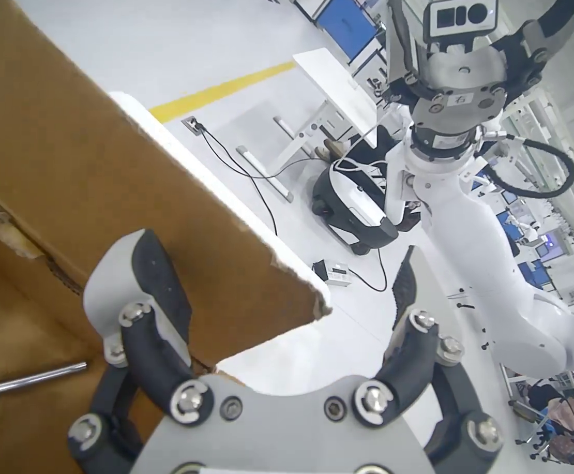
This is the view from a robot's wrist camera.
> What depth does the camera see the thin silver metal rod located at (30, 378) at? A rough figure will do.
About 8 in.
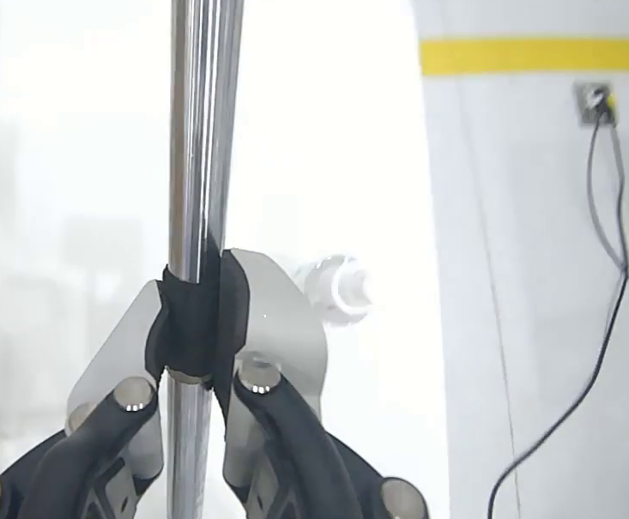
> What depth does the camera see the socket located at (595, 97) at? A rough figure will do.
About 49 in.
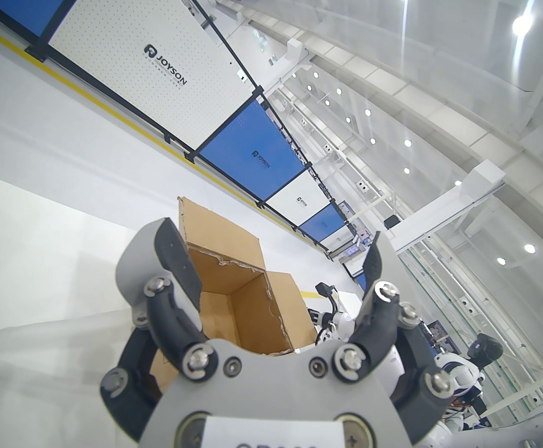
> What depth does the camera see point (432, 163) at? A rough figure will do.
About 283 in.
